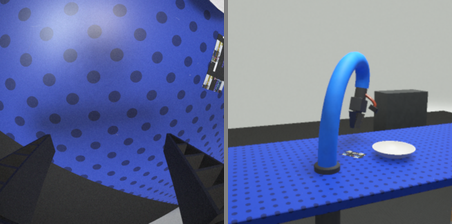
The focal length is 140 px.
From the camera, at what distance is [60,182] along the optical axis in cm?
154.1

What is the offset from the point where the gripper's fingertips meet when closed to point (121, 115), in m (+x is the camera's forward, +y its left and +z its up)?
(0.062, -0.015, 0.022)

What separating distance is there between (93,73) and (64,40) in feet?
0.145

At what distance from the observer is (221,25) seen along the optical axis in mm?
132

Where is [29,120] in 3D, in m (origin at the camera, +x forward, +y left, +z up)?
(0.149, 0.096, -0.009)

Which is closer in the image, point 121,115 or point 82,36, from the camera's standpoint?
point 82,36

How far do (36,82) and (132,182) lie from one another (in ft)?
0.779

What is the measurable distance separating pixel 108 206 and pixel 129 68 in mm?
2579

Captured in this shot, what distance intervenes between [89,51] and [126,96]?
0.209 feet

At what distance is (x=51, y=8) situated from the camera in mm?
99

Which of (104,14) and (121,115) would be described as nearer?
(104,14)

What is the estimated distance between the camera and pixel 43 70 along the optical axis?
127 millimetres

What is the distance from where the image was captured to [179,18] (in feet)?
0.407

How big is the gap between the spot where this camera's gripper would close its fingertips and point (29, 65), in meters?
0.106

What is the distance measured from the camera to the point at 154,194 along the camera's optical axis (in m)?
0.313

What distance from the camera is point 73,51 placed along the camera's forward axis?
0.125 m

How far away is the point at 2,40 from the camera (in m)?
0.101

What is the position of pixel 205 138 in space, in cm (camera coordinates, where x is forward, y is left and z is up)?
(24.2, -18.6, -5.4)

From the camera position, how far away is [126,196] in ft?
6.658

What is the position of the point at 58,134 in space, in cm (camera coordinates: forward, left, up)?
(16.7, 6.6, -2.8)

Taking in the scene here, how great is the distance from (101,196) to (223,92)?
215.8cm

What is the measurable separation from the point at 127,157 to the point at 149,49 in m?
0.157
